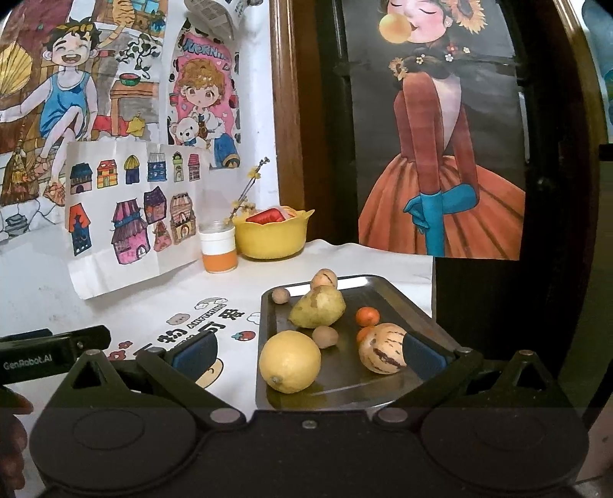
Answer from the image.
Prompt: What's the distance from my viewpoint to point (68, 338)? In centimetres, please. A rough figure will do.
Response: Depth: 13 cm.

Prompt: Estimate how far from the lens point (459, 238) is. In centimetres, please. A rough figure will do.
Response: About 87 cm from the camera.

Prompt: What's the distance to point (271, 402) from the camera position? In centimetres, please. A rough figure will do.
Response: I'd estimate 23 cm.

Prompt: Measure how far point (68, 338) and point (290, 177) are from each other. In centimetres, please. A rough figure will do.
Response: My estimate is 72 cm.

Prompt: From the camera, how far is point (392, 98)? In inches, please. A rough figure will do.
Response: That's 32 in.

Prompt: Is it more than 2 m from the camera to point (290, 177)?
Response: nope

